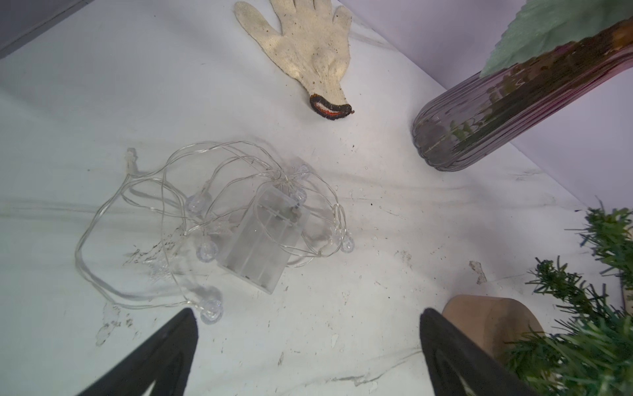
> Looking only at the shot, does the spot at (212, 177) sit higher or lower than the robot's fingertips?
In the shot, the spot at (212, 177) appears higher than the robot's fingertips.
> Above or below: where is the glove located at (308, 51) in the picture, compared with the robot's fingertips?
The glove located at (308, 51) appears above the robot's fingertips in the picture.
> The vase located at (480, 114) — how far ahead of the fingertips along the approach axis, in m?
Only counting the approach direction, the vase located at (480, 114) is forward of the fingertip plane by 0.202 m.
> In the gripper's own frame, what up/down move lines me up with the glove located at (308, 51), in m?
The gripper's vertical error to the glove located at (308, 51), expressed in its own frame, is 0.113 m up.
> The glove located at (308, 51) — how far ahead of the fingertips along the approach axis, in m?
Only counting the approach direction, the glove located at (308, 51) is forward of the fingertip plane by 0.278 m.
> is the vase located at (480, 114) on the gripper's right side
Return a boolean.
True
